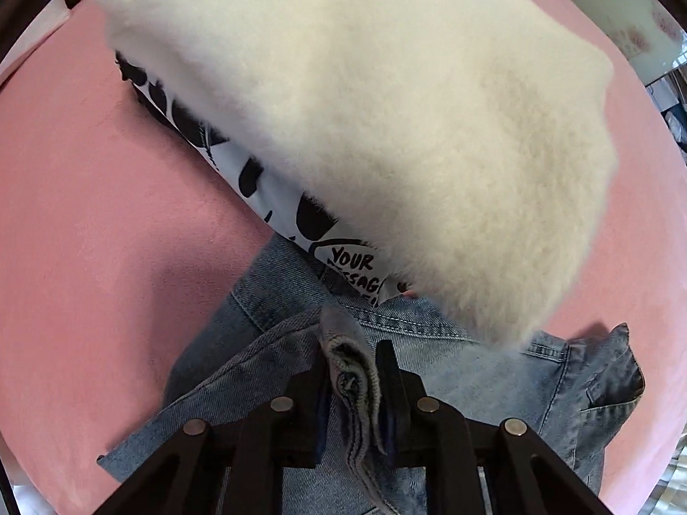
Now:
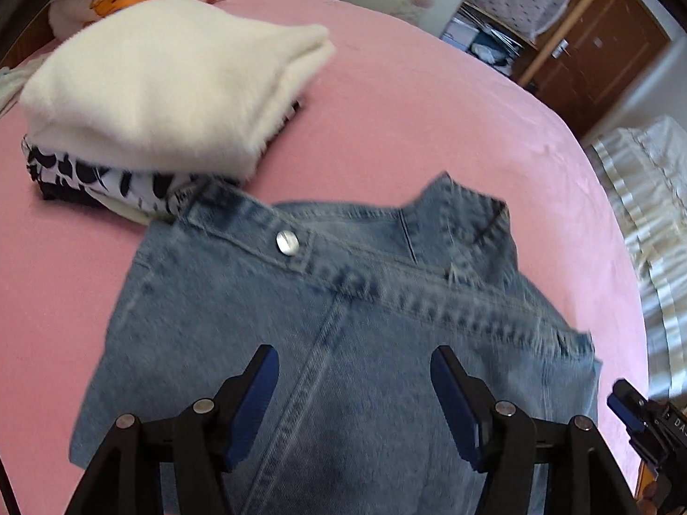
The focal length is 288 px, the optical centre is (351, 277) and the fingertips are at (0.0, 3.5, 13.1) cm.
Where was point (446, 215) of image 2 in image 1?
[596, 373]
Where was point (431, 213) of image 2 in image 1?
[589, 372]
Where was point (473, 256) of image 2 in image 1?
[586, 419]
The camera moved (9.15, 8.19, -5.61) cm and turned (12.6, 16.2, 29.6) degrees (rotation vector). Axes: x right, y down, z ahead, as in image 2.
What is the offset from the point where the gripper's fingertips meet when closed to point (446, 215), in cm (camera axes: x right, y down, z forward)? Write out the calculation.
Same point in image 1: (596, 373)
Lens distortion: large, but it has little effect on this depth
With the camera's turn undone = (596, 373) rotated by (-12.6, -16.2, -29.6) degrees = (517, 320)
Parallax in y = 320 - 215 = 105 px
Pixels from centre = 320 - 277 = 43 px
Depth = (focal length * move down - pixels from centre * move ahead) / parallax = (288 * 8.19 - 43 * (-5.61)) / 105 = (2358.72 - (-241.23)) / 105 = 2599.95 / 105 = 24.8 cm
Right of the camera: about 8.6 cm
Down from the camera: about -5.7 cm
From the fingertips = (right, down, depth) - fingertips = (8.6, -5.7, 24.8) - (0.0, 3.5, 13.1) = (8.6, -9.2, 11.7) cm
Would closing now pinch that exact spot? no
